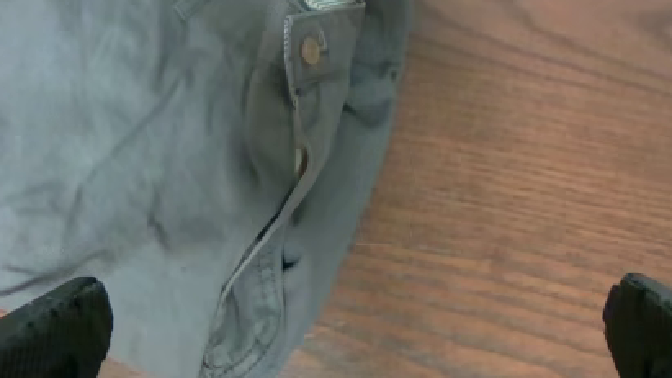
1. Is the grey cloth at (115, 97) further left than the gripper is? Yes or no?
yes
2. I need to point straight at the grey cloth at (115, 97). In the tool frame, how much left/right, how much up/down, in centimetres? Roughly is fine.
Go 13 cm left and 4 cm down.
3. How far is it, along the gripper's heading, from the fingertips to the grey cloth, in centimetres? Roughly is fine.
Looks like 19 cm.
